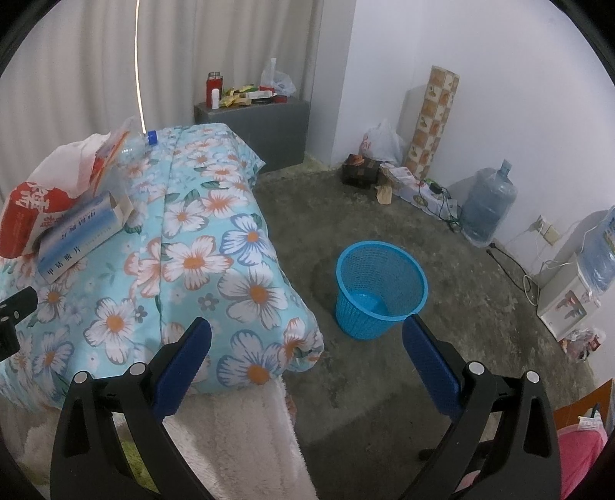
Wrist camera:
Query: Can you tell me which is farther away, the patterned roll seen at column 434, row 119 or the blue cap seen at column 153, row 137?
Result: That would be the patterned roll.
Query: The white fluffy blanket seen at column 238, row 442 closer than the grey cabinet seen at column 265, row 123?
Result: yes
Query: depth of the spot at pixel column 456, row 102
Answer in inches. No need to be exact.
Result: Maybe 38 inches.
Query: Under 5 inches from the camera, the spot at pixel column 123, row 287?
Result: no
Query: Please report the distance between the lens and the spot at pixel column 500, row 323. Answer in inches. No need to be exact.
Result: About 29 inches from the camera.
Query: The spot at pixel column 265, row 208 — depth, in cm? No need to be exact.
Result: It's about 106 centimetres away.
